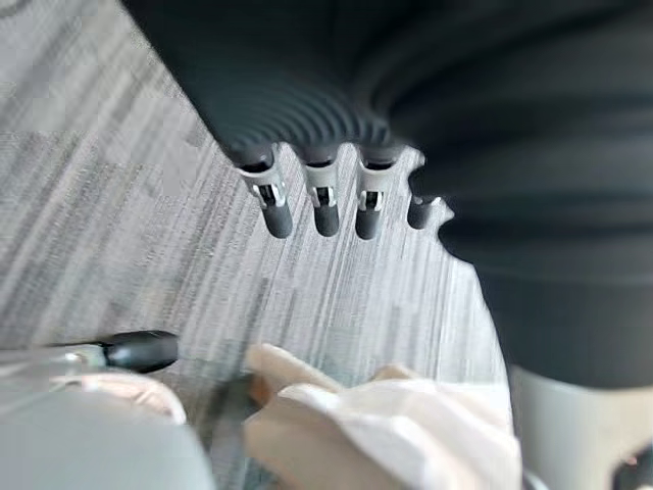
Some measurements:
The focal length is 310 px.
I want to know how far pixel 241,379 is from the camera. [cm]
57.7 cm

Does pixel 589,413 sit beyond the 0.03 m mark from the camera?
Yes

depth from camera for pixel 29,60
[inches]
19.0 in

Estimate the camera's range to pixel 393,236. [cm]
82.0 cm

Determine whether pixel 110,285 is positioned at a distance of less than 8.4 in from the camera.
No

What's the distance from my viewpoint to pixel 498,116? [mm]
53 mm

